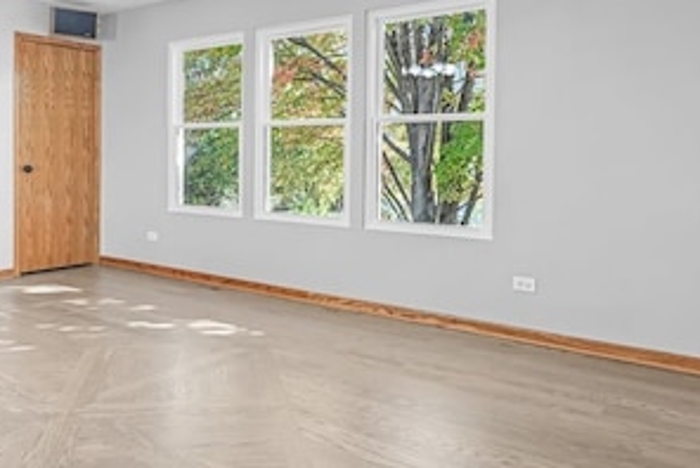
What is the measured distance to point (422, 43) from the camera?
4930 millimetres

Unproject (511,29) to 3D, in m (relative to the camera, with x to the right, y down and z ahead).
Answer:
(1.02, -1.34, 4.48)

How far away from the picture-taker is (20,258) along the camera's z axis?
20.2 feet

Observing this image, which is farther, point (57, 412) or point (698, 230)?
point (698, 230)

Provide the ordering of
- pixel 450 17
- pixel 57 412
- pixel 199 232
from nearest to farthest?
pixel 57 412 → pixel 450 17 → pixel 199 232

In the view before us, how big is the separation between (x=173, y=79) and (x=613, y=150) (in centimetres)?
392

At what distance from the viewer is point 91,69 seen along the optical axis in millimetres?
6635

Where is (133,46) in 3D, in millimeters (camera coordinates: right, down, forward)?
(-2169, -1876, 6460)

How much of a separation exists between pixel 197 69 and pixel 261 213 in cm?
157

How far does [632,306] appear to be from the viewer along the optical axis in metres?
4.23

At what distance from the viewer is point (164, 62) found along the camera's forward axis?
246 inches

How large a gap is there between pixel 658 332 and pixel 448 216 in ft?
4.75

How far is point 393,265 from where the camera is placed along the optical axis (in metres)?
5.09

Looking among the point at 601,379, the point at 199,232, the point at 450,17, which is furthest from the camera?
the point at 199,232

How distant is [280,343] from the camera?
4.28 metres

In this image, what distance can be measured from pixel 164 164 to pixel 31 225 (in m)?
1.39

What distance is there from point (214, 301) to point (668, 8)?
3.66m

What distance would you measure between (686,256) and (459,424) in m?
1.78

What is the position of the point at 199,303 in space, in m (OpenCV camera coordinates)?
(-1.19, 0.52, 5.30)

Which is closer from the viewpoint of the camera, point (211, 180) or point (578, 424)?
point (578, 424)

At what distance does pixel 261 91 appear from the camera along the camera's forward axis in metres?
5.71

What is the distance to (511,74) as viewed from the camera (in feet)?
14.8

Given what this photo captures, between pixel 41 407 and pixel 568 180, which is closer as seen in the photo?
pixel 41 407
